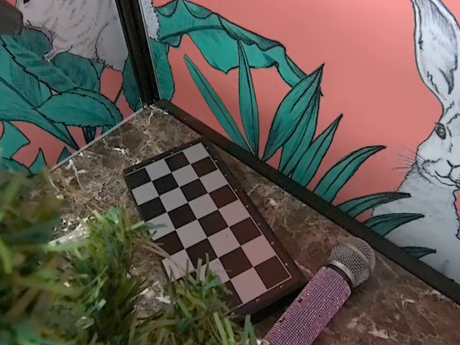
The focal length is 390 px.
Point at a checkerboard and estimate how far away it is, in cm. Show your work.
Location: (200, 212)
Edges: (163, 262), (251, 202)
Size in pixels = sqrt((251 - 163)^2 + (262 - 202)^2) = 107 px
Real size ≈ 13.9 cm
Depth = focal length * real size / size in pixels = 390 * 13.9 / 107 = 50.7 cm
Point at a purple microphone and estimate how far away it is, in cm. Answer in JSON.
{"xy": [347, 270], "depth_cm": 44.3}
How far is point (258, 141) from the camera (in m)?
0.641
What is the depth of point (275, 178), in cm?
63.2
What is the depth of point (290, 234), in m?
0.529
